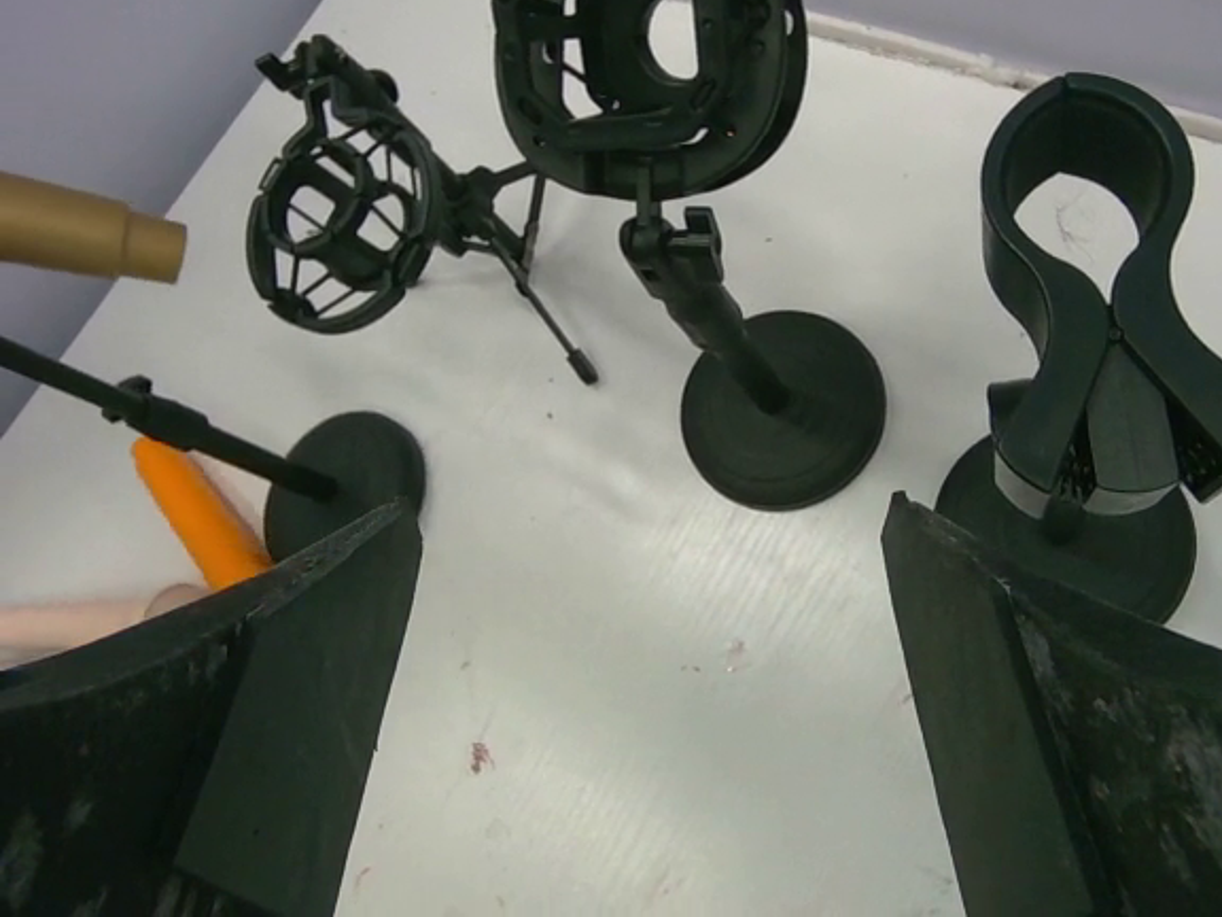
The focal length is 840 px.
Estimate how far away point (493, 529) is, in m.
0.489
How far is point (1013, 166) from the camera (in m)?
0.199
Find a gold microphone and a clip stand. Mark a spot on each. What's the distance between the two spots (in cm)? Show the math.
Gold microphone: at (54, 228), depth ≈ 28.4 cm
Clip stand: at (1129, 412), depth ≈ 17.1 cm
Difference across the image ≈ 31.6 cm
Depth difference = 28.4 − 17.1 = 11.3 cm
Distance = √(difference across the image² + depth difference²) = √(31.6² + 11.3²) = 33.6 cm
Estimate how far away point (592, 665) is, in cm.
43.9
